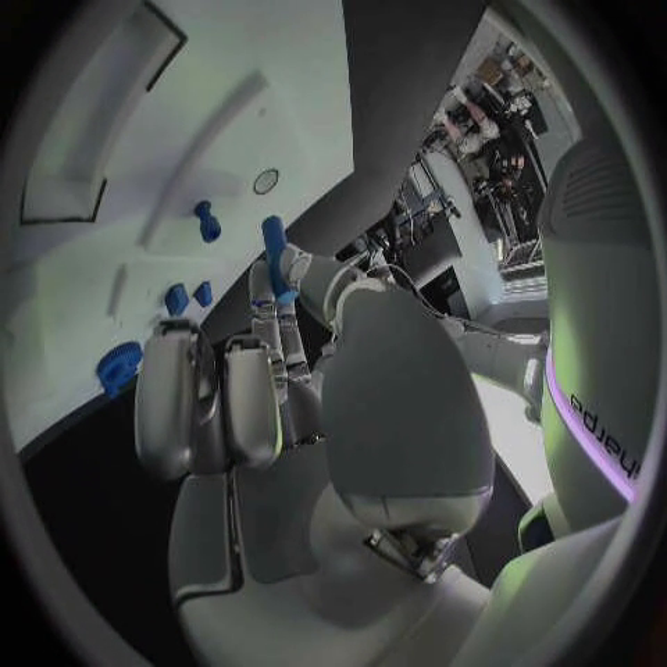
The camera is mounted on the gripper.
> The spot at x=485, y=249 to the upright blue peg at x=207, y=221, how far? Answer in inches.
about 130.0 in
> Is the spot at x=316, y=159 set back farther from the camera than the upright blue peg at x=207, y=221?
yes
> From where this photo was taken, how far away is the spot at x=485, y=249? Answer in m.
about 2.125 m
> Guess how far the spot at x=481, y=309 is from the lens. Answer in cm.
about 229.0 cm
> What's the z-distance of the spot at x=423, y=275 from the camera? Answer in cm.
about 132.2 cm
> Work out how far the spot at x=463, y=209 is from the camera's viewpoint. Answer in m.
about 2.060 m
